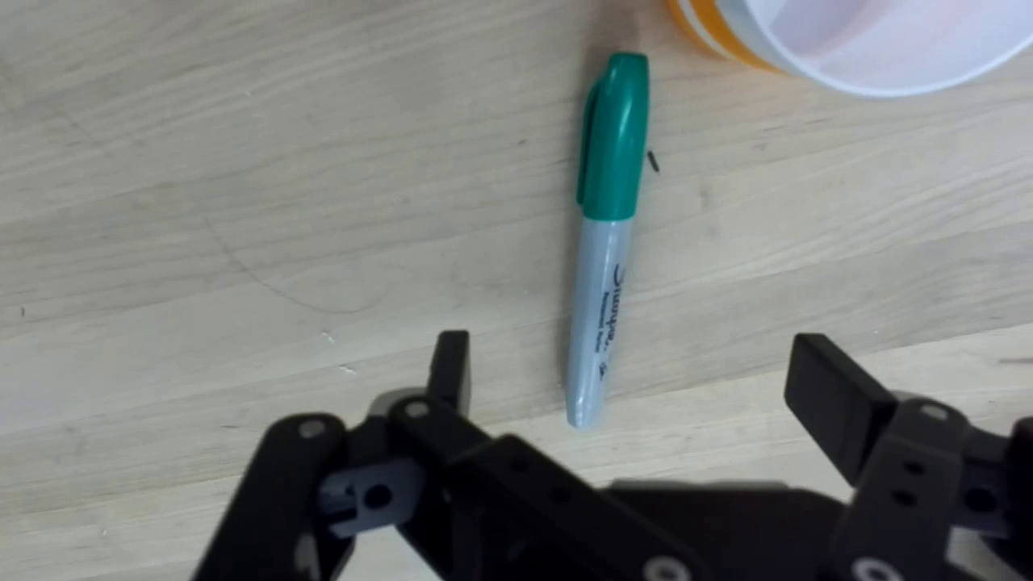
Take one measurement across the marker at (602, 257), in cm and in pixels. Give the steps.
Real size ≈ 13.4 cm
Edge pixels: (586, 426), (622, 53)
Size in the image = √((622 − 586)² + (426 − 53)²) = 375 px
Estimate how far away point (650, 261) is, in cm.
22.0
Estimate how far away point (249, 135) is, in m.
0.20
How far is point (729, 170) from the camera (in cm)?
20.6
